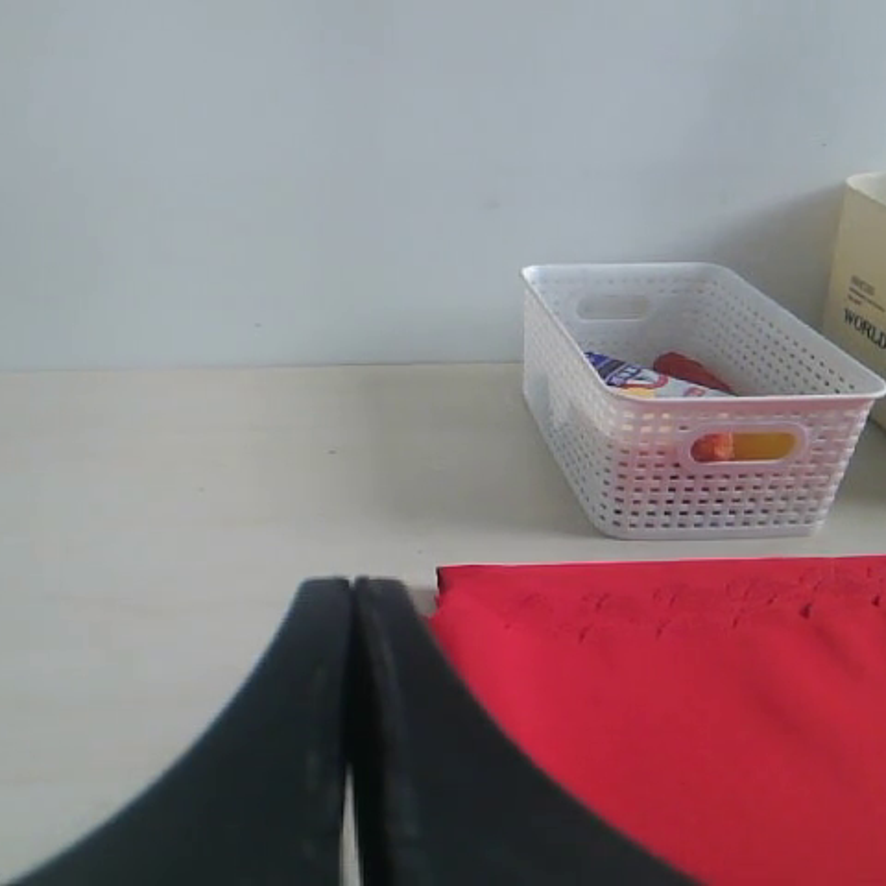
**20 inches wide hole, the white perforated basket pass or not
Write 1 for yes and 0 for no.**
1

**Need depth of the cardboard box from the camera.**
About 22.6 inches

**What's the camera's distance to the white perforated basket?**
About 17.8 inches

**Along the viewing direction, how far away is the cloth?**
About 14.5 inches

